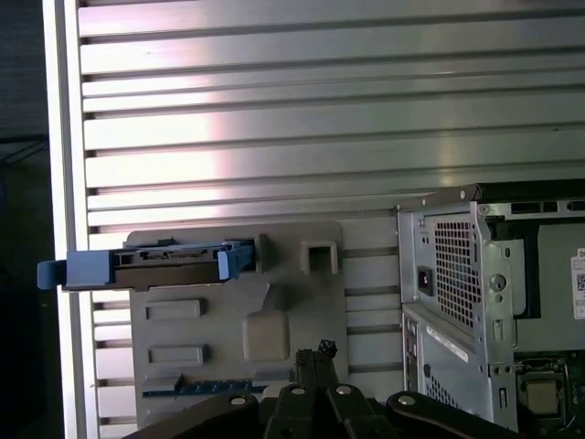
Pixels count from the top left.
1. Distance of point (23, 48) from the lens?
122.6cm
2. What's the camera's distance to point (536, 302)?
20.4cm
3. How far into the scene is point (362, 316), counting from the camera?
37.1cm
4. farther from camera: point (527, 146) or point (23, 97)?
Point (23, 97)
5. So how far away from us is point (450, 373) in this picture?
25.2cm
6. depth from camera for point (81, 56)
37.6cm
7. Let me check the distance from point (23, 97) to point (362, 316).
140.3cm
